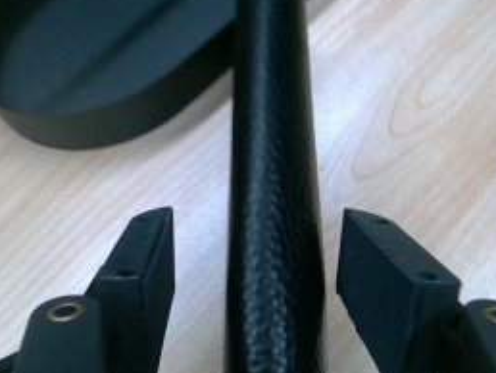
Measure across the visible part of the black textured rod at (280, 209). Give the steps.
True size ~ 2.2 cm
Endpoints: (231, 209), (318, 209)
Size in pixels = 318 - 231 = 87 px
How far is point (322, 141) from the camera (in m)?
0.20
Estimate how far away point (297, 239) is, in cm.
9.6
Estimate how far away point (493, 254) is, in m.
0.17
